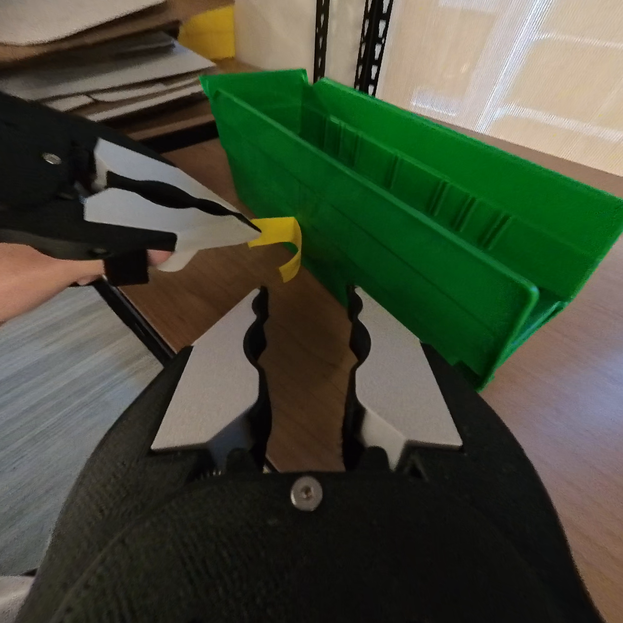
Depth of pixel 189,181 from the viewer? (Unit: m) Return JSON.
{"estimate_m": 0.17}
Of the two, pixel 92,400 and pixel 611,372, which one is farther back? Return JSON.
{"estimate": "pixel 92,400"}
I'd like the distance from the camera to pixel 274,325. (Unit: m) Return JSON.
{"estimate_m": 0.19}
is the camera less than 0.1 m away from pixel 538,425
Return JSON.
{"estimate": false}
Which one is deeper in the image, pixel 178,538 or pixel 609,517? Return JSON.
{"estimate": "pixel 609,517"}
